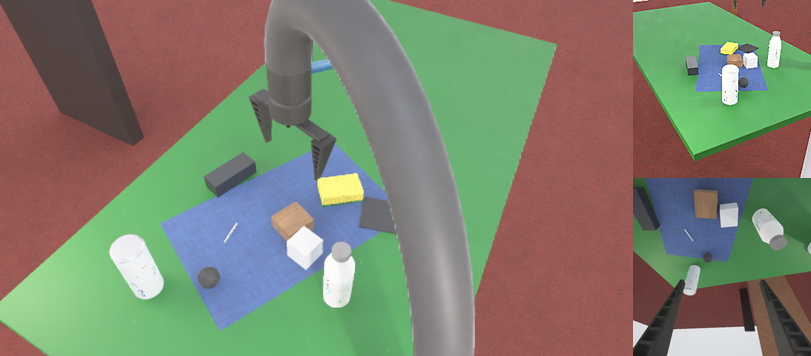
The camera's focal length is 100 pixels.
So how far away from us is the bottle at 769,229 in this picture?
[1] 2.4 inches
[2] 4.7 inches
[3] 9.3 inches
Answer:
[3]
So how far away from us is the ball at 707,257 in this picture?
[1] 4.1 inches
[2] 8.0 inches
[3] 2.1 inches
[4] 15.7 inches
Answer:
[4]
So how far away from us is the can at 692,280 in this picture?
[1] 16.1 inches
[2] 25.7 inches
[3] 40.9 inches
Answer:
[1]
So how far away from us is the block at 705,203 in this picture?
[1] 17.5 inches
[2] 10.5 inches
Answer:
[2]
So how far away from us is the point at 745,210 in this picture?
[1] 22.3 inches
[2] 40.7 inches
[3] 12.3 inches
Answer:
[3]
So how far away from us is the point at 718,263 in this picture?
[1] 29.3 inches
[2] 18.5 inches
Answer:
[2]
